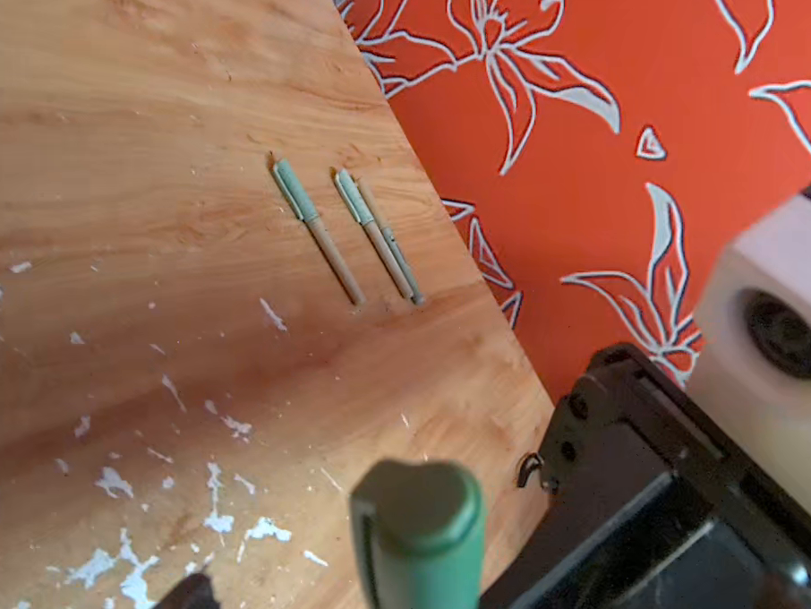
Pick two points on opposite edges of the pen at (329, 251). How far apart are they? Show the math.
True size ~ 13.6 cm
Edges: (276, 162), (360, 303)
Size in pixels = sqrt((360 - 276)**2 + (303 - 162)**2) = 164 px
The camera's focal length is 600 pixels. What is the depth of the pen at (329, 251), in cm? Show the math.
Distance = focal length * true size / size in pixels = 600 * 13.6 / 164 = 49.8 cm
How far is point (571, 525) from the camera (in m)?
0.145
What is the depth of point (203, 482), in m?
0.334
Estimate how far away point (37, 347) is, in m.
0.297
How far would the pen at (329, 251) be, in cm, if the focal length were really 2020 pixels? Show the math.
Distance = focal length * true size / size in pixels = 2020 * 13.6 / 164 = 167.5 cm
